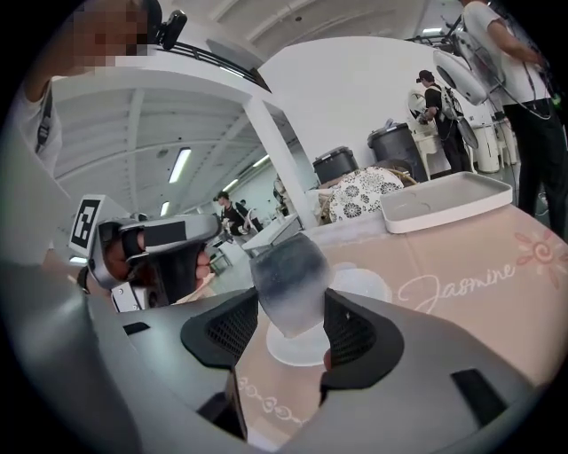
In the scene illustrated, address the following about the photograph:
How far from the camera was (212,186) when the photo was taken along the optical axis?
4.684 m

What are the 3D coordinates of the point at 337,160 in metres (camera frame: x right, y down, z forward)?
(0.628, -0.836, 1.564)

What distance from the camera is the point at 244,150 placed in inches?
145.02

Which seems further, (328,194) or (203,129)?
(203,129)

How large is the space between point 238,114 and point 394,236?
299.9 centimetres

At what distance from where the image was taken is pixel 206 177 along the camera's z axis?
3.840 metres

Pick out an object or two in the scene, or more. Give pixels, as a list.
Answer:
- small grey block [287, 275]

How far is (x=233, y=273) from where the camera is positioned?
2.996m

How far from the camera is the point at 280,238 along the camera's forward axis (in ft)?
4.630

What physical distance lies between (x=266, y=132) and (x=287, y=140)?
3.358 meters

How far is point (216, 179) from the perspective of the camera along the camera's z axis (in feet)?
14.681

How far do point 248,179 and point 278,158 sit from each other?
12.951ft

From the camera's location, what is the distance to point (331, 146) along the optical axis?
214.0 centimetres

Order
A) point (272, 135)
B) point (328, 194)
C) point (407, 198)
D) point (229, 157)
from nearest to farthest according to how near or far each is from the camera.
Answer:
point (407, 198) → point (328, 194) → point (272, 135) → point (229, 157)

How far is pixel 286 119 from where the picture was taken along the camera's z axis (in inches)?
99.44

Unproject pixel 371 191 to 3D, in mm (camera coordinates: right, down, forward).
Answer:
(418, -177, 604)

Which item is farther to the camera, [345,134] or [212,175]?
[212,175]

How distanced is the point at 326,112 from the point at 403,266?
107.19 inches
